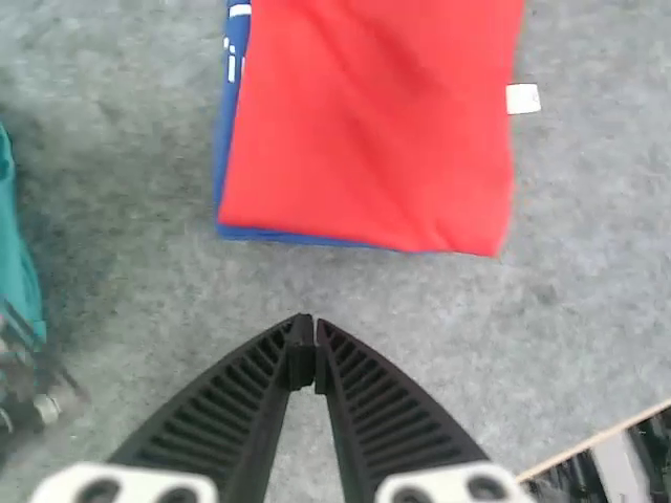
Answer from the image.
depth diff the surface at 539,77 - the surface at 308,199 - 6.0cm.
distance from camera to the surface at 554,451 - 30.3cm.
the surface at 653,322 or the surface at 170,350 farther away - The surface at 653,322.
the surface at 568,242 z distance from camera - 29.7cm.
